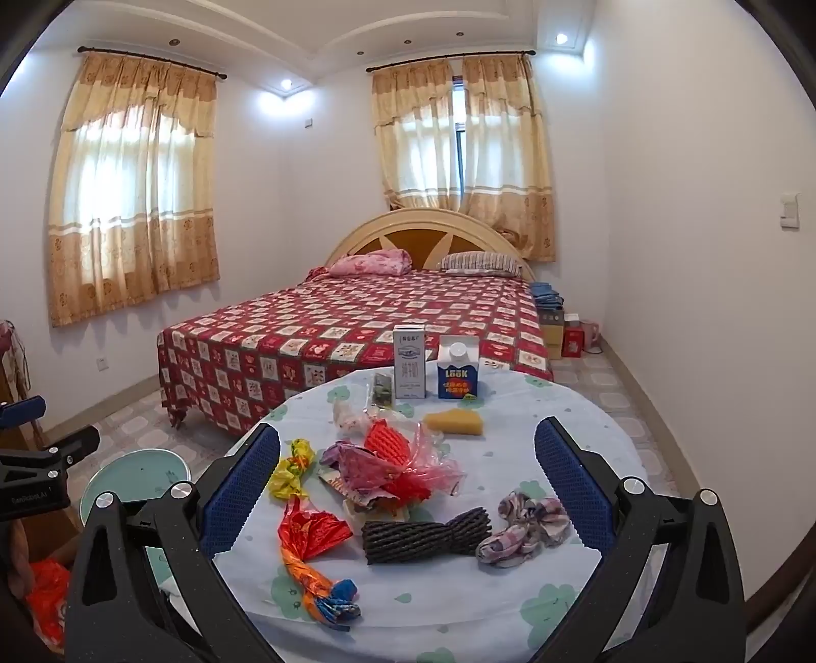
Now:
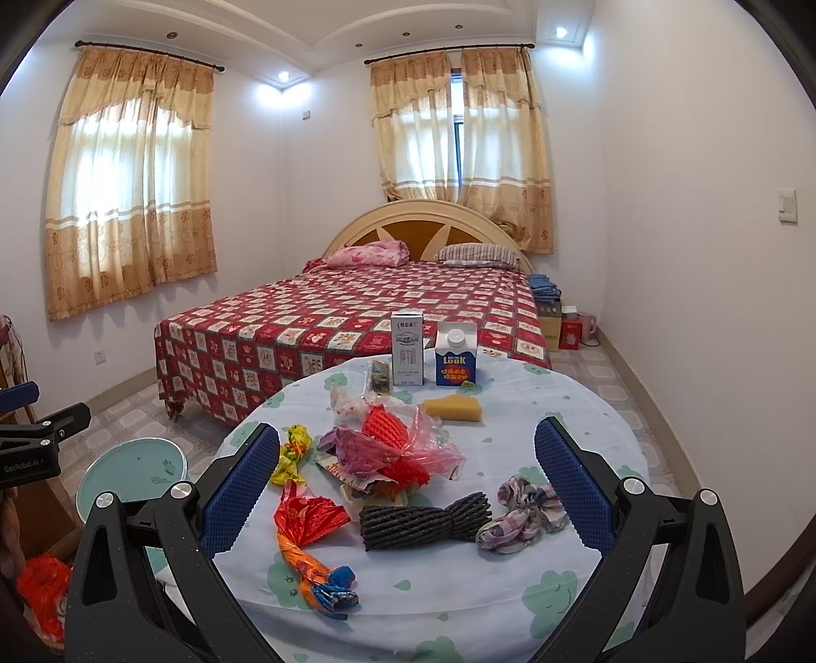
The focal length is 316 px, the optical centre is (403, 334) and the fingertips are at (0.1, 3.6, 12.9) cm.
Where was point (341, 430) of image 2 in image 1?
[344, 447]
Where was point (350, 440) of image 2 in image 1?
[352, 458]
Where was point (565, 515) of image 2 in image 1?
[565, 525]
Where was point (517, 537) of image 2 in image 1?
[516, 551]
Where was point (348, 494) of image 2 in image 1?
[350, 509]
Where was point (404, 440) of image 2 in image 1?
[405, 456]
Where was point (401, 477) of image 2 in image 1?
[402, 493]
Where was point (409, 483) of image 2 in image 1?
[410, 499]
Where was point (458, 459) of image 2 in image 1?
[459, 475]
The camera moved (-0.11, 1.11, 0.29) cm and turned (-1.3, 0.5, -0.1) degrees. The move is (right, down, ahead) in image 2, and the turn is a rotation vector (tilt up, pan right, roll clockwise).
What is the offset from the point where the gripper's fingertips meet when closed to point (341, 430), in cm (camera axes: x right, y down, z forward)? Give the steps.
In image 1: (344, 447)
Lens distortion: small
Corrected for the turn = (344, 447) rotated by (1.3, -0.5, 0.1) degrees = (341, 439)
Disparity in y = 439 − 430 = 9 px, too small to triangulate
Estimated depth ≈ 27.5 cm
Right of the camera ≈ -5.6 cm
Down from the camera ≈ 8.7 cm
Offset = (right, down, depth) − fingertips = (-5.6, 8.7, 27.5) − (0.1, 3.6, 12.9) = (-5.7, 5.1, 14.6) cm
Between the fingers? no
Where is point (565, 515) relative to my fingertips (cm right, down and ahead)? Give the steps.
In image 1: (565, 525)
Lens distortion: too large to triangulate
Estimated depth ≈ 24.2 cm
Right of the camera ≈ 15.9 cm
Down from the camera ≈ 17.8 cm
Offset = (right, down, depth) − fingertips = (15.9, 17.8, 24.2) − (0.1, 3.6, 12.9) = (15.8, 14.2, 11.3) cm
Between the fingers? no
